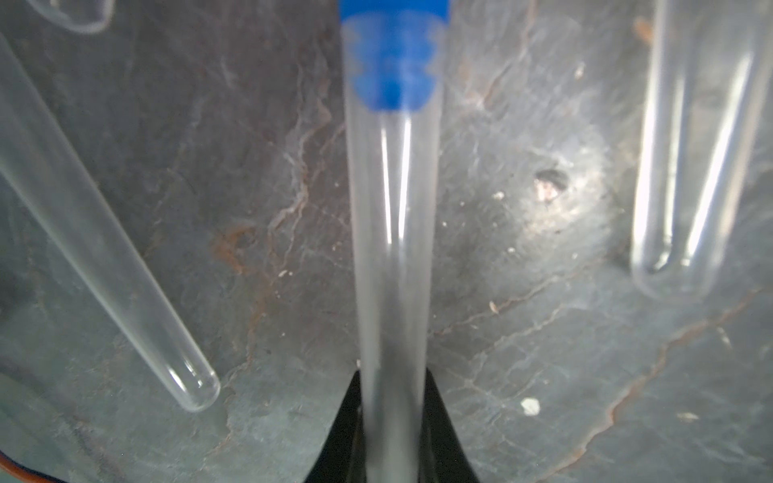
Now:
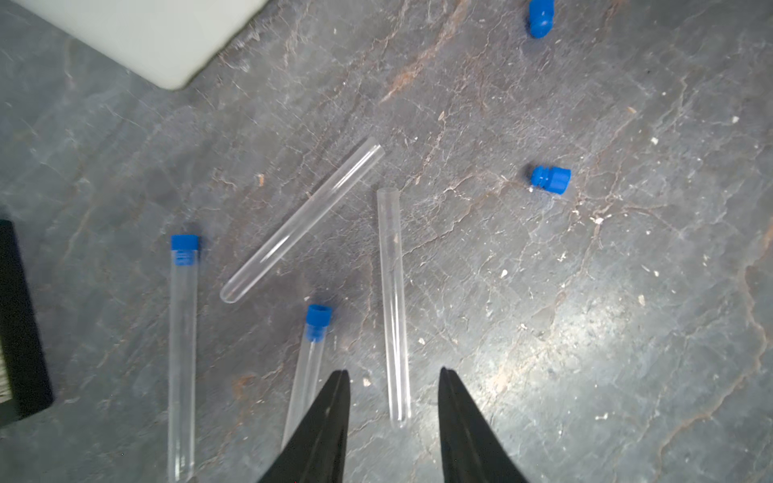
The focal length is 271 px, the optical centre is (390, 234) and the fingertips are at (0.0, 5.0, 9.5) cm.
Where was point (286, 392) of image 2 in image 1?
[336, 247]
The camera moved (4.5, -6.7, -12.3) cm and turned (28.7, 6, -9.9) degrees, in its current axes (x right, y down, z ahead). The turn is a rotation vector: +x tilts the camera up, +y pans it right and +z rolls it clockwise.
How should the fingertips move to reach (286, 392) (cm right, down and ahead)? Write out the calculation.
Match in image 1: (336, 247)
Lens distortion: small
With the camera's turn undone = (336, 247) rotated by (-28.7, -6, 9.9) degrees = (279, 387)
Shift in x = 279 - 286 = -7 px, too small to triangulate
Estimated depth ≈ 19.0 cm
Right of the camera ≈ -7.3 cm
Down from the camera ≈ 10.4 cm
Offset = (right, down, depth) - fingertips = (-7.3, 10.4, 19.0) - (0.0, 5.0, 9.5) = (-7.3, 5.4, 9.5) cm
Would the fingertips close on that exact spot? no
